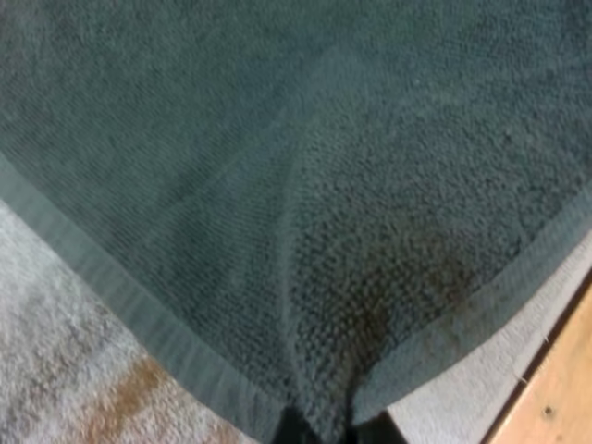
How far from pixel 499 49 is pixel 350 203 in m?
0.068

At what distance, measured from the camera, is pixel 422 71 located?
0.153 meters

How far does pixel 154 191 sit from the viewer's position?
141mm

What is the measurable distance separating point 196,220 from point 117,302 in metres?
0.027

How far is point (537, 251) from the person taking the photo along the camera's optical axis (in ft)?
0.421

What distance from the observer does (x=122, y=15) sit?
0.516 ft

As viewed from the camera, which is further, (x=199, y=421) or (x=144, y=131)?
(x=199, y=421)

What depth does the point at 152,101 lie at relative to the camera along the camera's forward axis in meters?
0.152

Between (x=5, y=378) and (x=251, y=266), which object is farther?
(x=5, y=378)

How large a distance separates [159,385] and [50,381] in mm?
44

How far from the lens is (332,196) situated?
12.6 cm

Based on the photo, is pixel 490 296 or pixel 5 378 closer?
pixel 490 296

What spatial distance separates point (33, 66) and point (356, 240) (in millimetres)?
101

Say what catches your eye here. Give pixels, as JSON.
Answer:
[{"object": "cloth", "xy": [305, 214]}]

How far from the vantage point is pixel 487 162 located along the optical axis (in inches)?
5.34

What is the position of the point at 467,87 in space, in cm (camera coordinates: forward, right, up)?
(14.9, 4.2, 3.8)

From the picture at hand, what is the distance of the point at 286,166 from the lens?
0.139 meters

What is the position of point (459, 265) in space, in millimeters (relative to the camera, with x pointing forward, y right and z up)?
(120, 32, -7)
